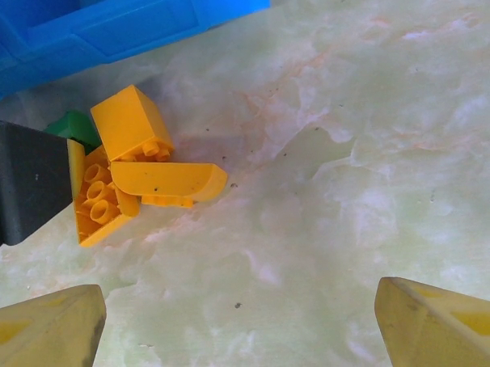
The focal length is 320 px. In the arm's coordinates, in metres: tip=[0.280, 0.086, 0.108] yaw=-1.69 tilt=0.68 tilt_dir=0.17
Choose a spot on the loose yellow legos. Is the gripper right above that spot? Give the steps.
Loose yellow legos: at (134, 169)
Spot straight below the gripper: (276, 268)
Offset right in the picture ≈ -0.074 m
Offset up in the picture ≈ 0.058 m
Picture right, in the arm's axes = (cos(yaw), sin(yaw)) = (cos(-1.69), sin(-1.69)) = (-0.119, -0.993)
Picture up, in the arm's axes = (-sin(yaw), cos(yaw)) = (0.993, -0.119)
Move = offset right × picture right + offset up × picture up = -0.074 × (-0.119, -0.993) + 0.058 × (0.993, -0.119) = (0.066, 0.067) m
Goal = tip + move = (0.280, 0.086) + (0.066, 0.067) = (0.346, 0.153) m
Length of the move = √(0.066² + 0.067²) = 0.094 m
Lined up (within 0.02 m)? 0.094 ≥ 0.02, so no
